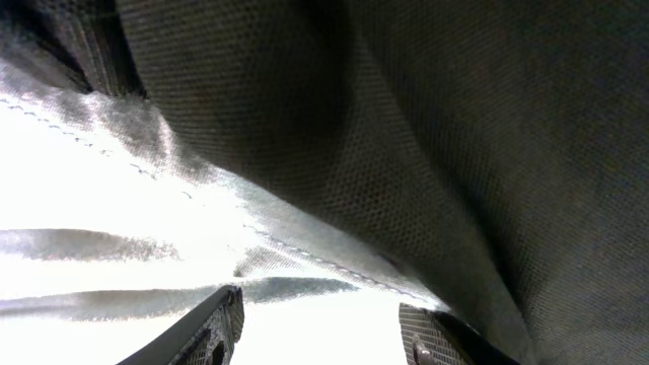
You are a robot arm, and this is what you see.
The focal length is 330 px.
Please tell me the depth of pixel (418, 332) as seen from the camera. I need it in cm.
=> 8.3 centimetres.
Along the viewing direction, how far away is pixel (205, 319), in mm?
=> 70 millimetres.
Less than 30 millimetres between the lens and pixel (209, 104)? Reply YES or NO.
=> NO.
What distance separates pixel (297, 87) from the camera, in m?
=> 0.056 metres.
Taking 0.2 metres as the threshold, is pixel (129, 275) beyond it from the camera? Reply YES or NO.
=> NO.
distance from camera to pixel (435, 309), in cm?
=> 7.6 centimetres.
